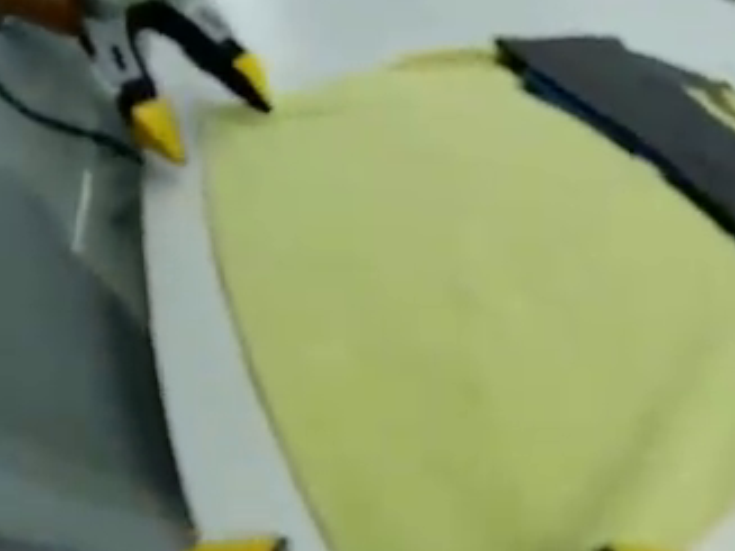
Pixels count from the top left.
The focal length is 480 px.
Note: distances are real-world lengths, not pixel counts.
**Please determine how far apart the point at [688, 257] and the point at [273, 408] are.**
18.9 cm.

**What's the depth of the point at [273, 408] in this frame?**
16.1 cm.

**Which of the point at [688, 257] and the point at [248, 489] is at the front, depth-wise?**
The point at [248, 489].

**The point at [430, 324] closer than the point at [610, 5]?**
Yes.

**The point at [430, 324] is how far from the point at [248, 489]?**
8.9 cm.

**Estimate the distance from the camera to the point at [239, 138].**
30.5 cm.

